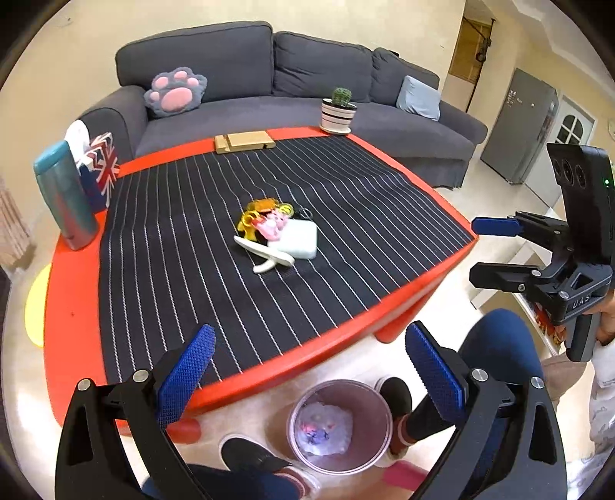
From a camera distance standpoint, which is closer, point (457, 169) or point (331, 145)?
point (331, 145)

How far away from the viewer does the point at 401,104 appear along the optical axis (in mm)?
1260

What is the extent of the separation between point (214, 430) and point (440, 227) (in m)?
0.715

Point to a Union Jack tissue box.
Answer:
[102,165]

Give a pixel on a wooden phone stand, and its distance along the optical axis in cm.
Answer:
[244,141], 44.9 cm

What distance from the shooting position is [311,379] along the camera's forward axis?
2.029ft

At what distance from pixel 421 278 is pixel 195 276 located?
276 mm

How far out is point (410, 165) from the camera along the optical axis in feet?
3.848

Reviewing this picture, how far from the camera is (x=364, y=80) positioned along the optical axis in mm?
1131

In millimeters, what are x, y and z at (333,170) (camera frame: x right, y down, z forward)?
(45, -175, 435)

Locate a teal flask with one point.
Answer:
(65, 196)

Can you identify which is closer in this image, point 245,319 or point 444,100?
point 245,319

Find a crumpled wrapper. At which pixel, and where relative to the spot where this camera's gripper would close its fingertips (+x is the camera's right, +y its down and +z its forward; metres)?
(324, 428), offset (0.039, 0.398, 0.367)

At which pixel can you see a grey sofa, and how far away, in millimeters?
(268, 96), 1007 millimeters

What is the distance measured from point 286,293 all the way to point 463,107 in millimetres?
3828

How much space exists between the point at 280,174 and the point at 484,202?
2.012 meters

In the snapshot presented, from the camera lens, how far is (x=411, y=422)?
39.4 centimetres

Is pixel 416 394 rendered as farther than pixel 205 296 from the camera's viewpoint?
Yes

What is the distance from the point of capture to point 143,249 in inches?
9.77

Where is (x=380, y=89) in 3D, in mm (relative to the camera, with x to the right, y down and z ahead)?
(459, -1119, 1198)

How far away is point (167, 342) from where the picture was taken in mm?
186

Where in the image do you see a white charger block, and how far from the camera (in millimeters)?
(298, 239), 279 millimeters

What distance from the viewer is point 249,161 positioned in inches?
16.42
